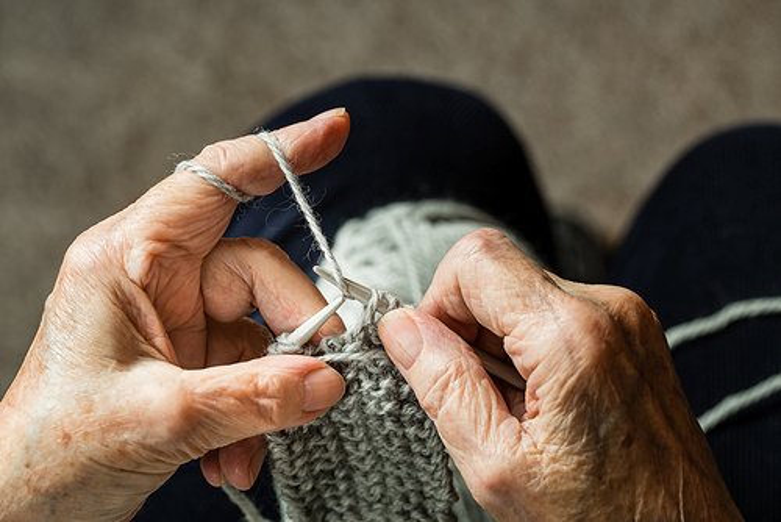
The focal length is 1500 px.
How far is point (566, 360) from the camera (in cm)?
45.7
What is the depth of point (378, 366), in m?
0.476
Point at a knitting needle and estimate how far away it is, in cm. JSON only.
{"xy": [381, 308], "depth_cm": 47.6}
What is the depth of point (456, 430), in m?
0.460
